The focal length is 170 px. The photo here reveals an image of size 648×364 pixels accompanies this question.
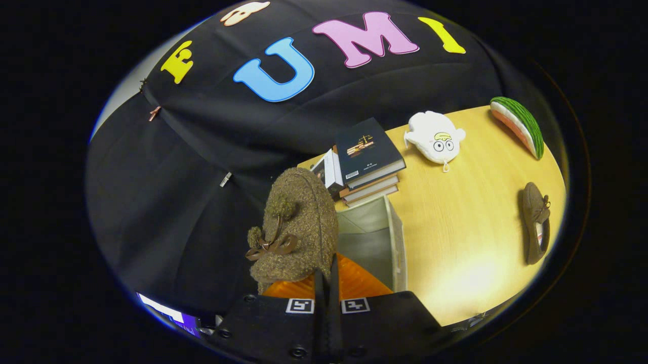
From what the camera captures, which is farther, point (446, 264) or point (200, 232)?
point (200, 232)

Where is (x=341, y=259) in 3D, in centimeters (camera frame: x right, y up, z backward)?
(1.1, -6.7, -12.6)

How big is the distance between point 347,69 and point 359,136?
0.340 m

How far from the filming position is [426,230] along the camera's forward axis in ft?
1.144

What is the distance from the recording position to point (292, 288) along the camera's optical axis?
0.277 ft

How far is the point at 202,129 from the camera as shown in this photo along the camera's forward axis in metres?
0.674

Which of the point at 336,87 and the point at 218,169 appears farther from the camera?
the point at 218,169

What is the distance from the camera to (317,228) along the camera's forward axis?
129 mm

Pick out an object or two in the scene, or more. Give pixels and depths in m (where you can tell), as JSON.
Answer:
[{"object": "white plush", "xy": [434, 136], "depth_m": 0.373}, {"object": "brown shoe", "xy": [296, 227], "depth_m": 0.132}, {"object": "table", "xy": [455, 227], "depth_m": 0.302}, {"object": "open box", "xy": [400, 242]}, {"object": "watermelon slice", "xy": [519, 124]}]

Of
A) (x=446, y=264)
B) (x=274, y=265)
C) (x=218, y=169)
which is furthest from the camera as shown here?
(x=218, y=169)

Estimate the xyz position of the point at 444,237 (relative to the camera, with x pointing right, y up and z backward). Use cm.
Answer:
(27.8, -13.5, -30.7)

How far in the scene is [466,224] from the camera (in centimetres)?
28.7

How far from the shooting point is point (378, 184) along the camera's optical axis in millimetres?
431

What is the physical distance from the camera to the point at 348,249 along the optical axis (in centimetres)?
43.7

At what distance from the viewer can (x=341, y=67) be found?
0.482 metres

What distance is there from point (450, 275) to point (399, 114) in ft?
2.409

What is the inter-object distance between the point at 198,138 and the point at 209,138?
9.1 cm

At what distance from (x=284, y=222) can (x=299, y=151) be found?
0.765 m
